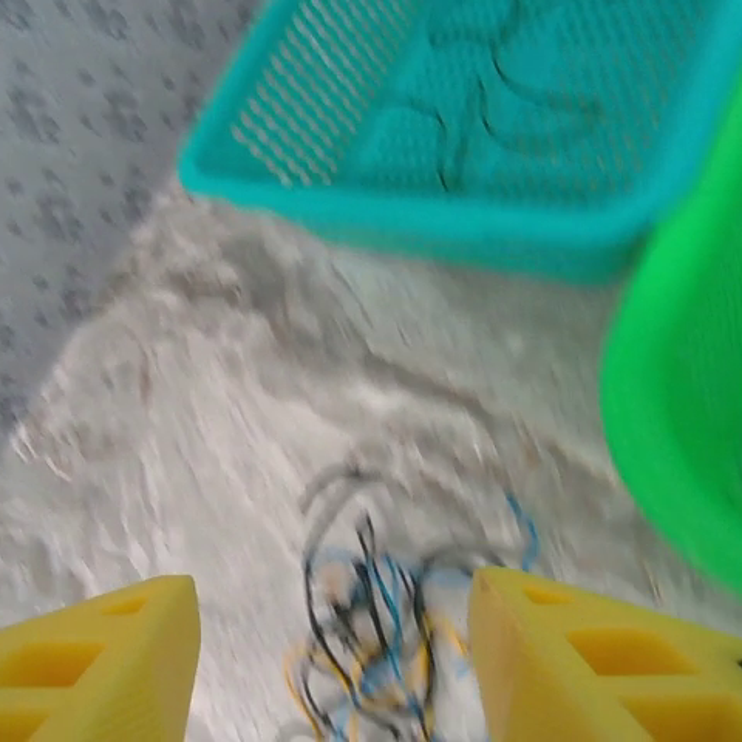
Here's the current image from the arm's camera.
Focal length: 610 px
> If this photo were flipped top-to-bottom, on which side would the teal basket at [512, 135] appear, right or left?
Right
> If you read the photo like a line of English text, does the green basket at [711, 374] come after or before the middle?
After
